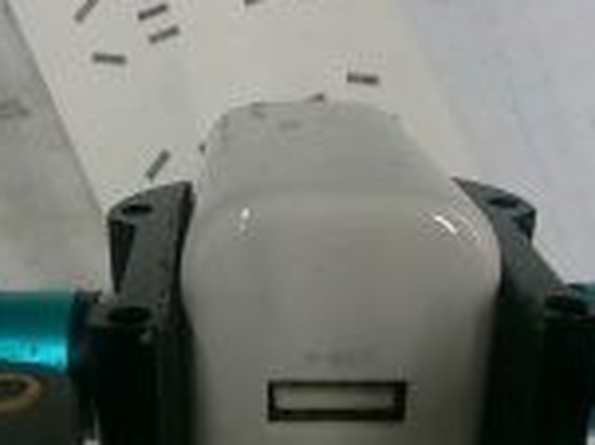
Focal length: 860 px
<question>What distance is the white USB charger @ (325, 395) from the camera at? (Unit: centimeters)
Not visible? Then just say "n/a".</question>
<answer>~8.8 centimetres</answer>
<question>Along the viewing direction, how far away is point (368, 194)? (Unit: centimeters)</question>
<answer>~8.6 centimetres</answer>
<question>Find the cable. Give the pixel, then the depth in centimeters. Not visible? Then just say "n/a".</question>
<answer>n/a</answer>
